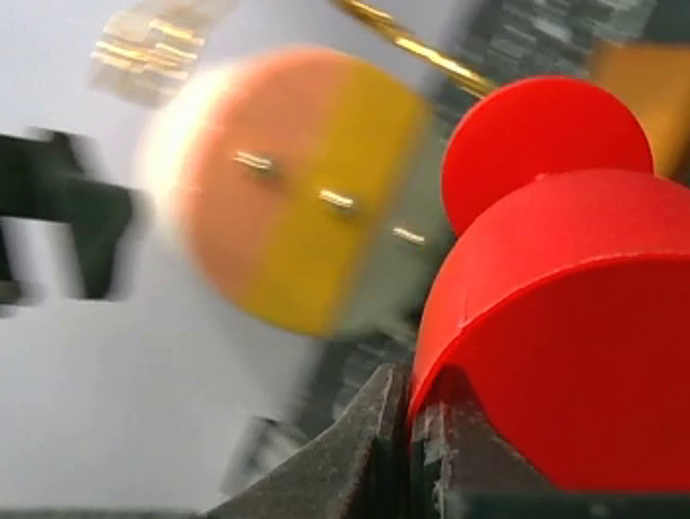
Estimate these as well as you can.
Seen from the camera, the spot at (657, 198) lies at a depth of 150 mm.
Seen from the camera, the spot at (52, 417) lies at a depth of 811 mm.
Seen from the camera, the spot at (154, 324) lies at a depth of 838 mm.
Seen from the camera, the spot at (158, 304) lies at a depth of 836 mm.
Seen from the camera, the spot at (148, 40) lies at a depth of 784 mm.
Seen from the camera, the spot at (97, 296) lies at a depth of 404 mm.
